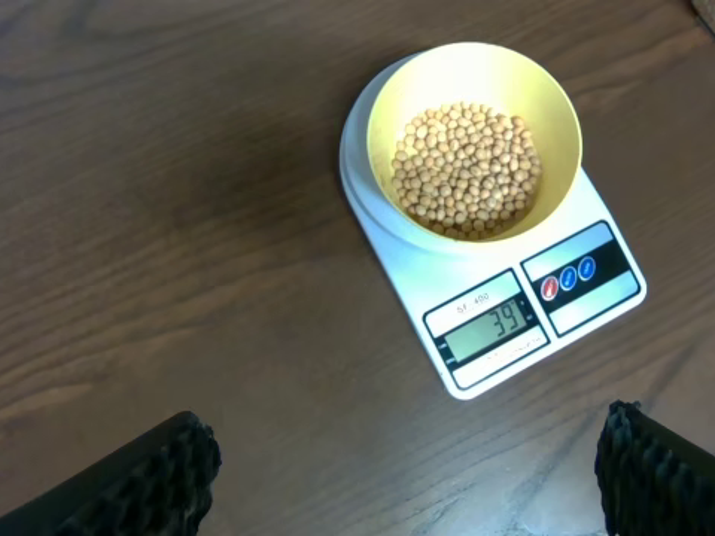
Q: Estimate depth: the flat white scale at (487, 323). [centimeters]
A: About 30.4 centimeters.
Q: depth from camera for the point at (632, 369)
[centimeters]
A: About 31.0 centimeters.
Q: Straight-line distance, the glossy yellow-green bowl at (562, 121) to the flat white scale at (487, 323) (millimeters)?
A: About 130 millimeters.
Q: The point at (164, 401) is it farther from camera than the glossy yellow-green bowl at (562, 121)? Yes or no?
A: Yes.
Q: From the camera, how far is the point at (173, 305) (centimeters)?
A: About 33.9 centimeters.
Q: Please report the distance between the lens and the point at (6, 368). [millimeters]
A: About 338 millimeters.
